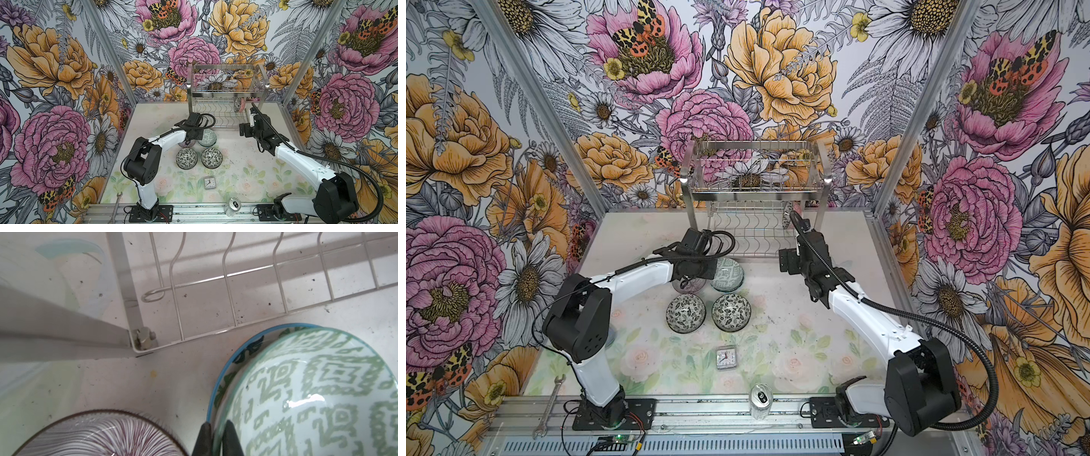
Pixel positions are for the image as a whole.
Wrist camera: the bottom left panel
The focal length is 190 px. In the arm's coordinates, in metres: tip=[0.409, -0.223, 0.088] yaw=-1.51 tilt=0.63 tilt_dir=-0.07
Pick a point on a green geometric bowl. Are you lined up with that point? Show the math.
Green geometric bowl: pixel (320, 413)
Going straight down, the gripper lands at: (208, 403)
Offset right in the image ≈ 0.075 m
Offset up in the image ≈ 0.000 m
Image right, in the arm's axes = (cos(yaw), sin(yaw)) = (cos(-1.51), sin(-1.51)) = (0.061, -0.998)
Image up, in the arm's axes = (-sin(yaw), cos(yaw)) = (0.998, 0.061)
Move = offset right × image right + offset up × image up = 0.075 × (0.061, -0.998) + 0.000 × (0.998, 0.061) = (0.005, -0.075) m
Target = tip + move = (0.409, -0.223) + (0.005, -0.075) = (0.414, -0.298) m
Length of the move = √(0.005² + (-0.075)²) = 0.075 m
Lined up (within 0.02 m)? 0.075 ≥ 0.02, so no
